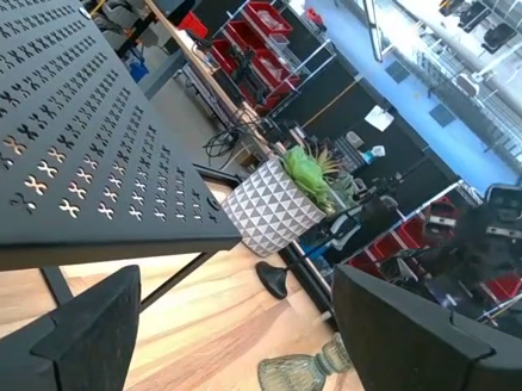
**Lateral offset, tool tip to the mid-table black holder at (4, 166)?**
Left: 66 millimetres.

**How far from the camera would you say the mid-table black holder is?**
107 millimetres.

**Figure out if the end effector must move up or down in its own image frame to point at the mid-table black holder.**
Up.

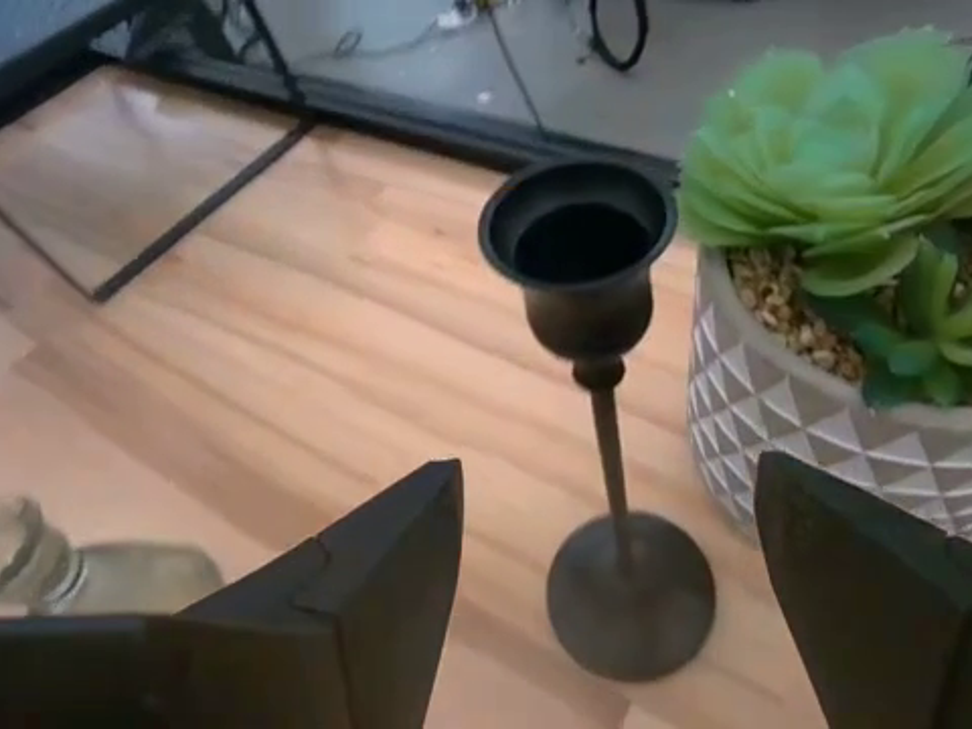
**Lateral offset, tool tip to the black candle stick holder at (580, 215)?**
Left: 6 millimetres.

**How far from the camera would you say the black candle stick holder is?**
121 millimetres.

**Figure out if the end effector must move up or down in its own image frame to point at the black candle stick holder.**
Up.

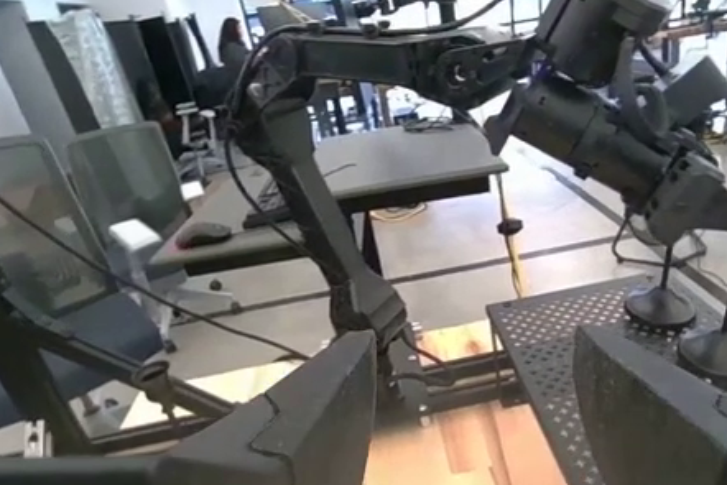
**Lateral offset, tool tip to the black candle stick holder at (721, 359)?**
Right: 236 millimetres.

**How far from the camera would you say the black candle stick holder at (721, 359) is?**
450 millimetres.

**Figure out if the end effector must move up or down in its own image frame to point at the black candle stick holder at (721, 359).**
Down.

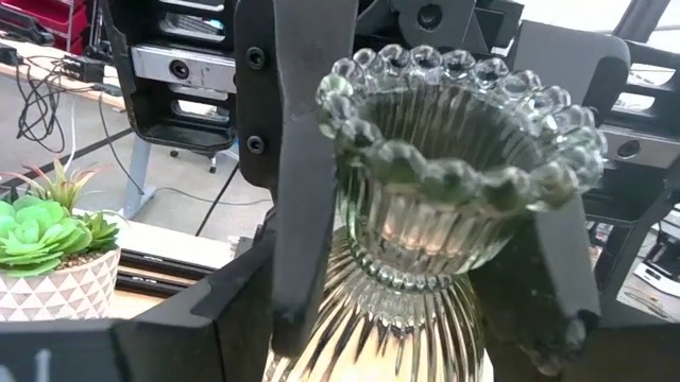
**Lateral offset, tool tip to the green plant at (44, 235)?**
Left: 301 millimetres.

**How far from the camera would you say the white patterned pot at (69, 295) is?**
344 millimetres.

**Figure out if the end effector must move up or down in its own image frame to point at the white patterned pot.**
Down.

